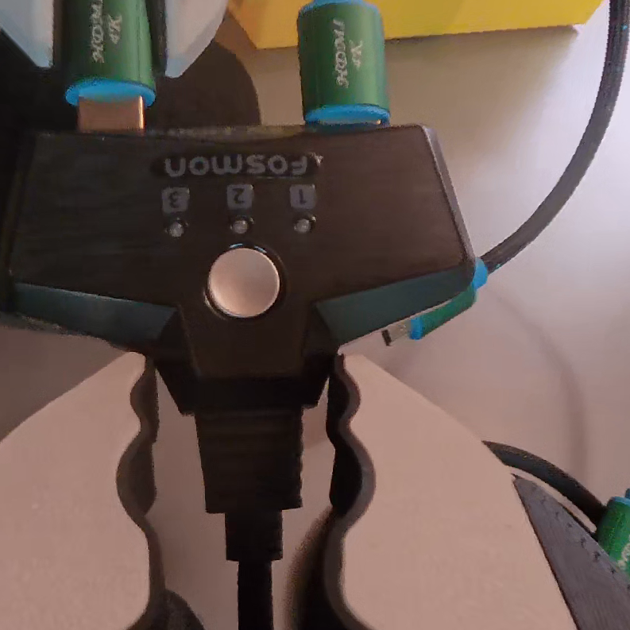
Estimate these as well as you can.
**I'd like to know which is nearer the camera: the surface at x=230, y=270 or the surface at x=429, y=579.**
the surface at x=429, y=579

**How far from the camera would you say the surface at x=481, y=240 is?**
32.6 cm

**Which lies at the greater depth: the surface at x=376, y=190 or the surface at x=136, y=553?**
the surface at x=376, y=190

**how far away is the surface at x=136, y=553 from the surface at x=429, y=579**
3.6 cm

